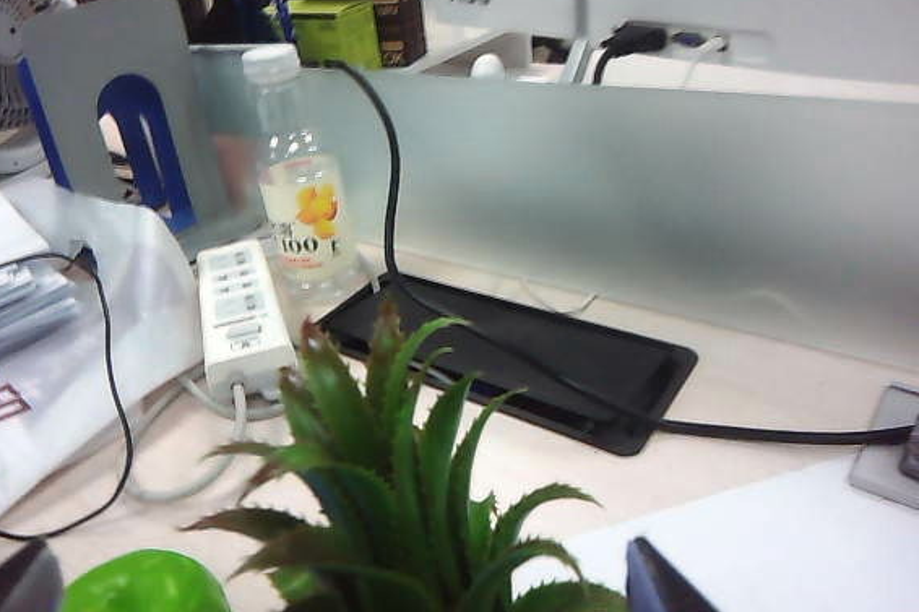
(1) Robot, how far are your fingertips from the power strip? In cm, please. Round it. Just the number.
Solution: 41
